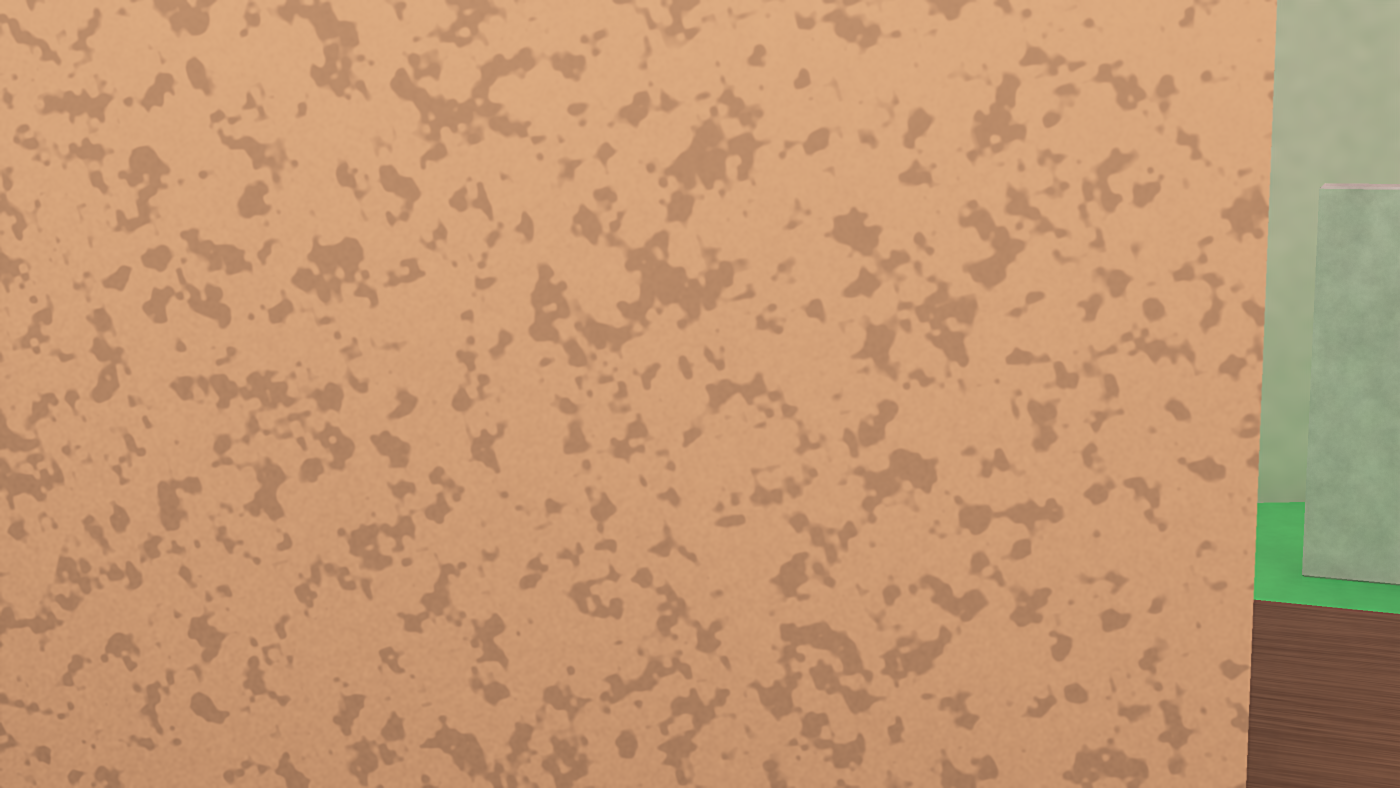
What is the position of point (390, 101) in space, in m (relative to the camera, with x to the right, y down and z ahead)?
(-0.027, -0.025, 0.157)

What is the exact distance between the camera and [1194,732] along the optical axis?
154 mm

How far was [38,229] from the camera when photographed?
16.6 cm

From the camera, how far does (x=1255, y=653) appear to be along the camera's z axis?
56.3cm

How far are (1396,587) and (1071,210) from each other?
130.85 inches

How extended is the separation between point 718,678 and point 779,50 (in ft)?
0.18

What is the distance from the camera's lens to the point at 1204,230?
0.15 meters

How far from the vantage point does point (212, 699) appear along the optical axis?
0.566 feet

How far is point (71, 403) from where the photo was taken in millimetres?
169

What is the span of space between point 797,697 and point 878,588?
0.01m

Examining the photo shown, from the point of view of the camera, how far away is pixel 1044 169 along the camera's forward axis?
0.15 metres

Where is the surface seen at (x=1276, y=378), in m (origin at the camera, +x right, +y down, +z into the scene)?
(1.194, -0.032, 3.762)

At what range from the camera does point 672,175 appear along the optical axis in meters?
0.15

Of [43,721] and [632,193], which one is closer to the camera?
[632,193]

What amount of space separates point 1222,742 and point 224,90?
4.06 inches

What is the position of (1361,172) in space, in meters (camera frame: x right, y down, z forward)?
(1.340, -0.449, 3.679)

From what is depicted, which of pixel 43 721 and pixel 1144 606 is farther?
pixel 43 721

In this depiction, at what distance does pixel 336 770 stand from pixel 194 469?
0.103 feet

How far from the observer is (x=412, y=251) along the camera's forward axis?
160 millimetres
